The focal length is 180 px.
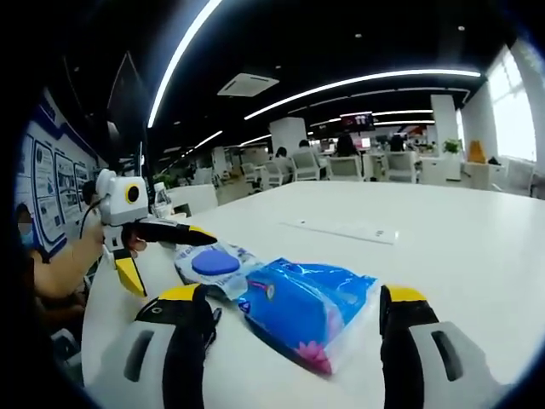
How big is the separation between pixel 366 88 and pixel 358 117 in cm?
171.5

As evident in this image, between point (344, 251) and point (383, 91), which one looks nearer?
point (344, 251)

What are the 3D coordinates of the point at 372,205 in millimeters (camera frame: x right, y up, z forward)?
(268, 5, 546)

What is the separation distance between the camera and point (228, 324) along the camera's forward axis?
7.32 inches

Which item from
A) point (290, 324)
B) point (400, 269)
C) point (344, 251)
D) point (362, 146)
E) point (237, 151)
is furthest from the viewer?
point (237, 151)

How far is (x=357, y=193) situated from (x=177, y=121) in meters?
5.526

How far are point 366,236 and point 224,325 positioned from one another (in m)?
0.322

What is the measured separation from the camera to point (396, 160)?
2.449 m

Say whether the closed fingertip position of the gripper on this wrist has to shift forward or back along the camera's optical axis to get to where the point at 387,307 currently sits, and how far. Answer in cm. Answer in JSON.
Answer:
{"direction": "back", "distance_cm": 4.9}

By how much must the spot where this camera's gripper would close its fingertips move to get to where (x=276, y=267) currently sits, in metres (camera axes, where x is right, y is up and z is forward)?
(-0.026, -0.009, 0.059)

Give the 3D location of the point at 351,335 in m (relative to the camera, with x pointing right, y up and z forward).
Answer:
(0.067, -0.140, 0.153)

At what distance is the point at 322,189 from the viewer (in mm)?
863

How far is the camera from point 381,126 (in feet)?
15.542

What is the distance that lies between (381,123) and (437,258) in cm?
577.5

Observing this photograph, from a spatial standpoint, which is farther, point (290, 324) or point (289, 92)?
point (289, 92)

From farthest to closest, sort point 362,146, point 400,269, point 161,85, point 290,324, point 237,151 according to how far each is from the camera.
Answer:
1. point 237,151
2. point 362,146
3. point 161,85
4. point 400,269
5. point 290,324

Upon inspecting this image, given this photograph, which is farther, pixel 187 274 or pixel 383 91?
pixel 383 91

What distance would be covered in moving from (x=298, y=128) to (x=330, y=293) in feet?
18.092

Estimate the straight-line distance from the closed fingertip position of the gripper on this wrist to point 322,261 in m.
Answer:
0.189

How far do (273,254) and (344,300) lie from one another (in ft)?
0.762

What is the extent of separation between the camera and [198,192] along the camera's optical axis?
2.029m

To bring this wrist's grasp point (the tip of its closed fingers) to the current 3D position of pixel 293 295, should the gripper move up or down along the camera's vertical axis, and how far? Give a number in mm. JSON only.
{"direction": "down", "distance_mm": 24}

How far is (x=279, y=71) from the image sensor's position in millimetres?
2998

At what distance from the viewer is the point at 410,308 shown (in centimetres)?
6.9

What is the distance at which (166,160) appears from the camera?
468.5cm

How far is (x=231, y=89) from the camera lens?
3100 mm

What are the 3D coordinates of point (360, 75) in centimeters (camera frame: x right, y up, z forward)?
(156.6, 293.7, 299.8)
